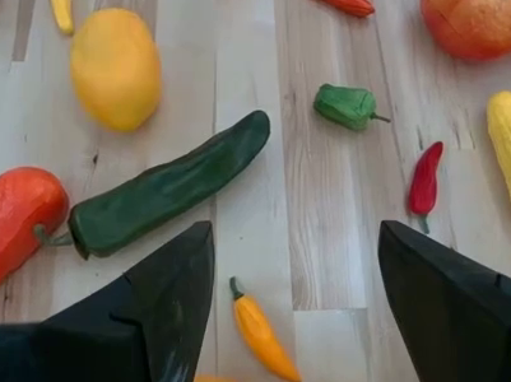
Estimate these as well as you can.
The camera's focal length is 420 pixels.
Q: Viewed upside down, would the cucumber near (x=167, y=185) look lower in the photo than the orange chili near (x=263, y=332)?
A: yes
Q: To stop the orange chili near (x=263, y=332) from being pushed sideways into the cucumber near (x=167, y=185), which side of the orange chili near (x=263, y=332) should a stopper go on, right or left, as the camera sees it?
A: left
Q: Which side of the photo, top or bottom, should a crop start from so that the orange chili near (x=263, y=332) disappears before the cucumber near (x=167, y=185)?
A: bottom
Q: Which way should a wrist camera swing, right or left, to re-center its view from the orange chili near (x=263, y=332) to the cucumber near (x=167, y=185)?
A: left
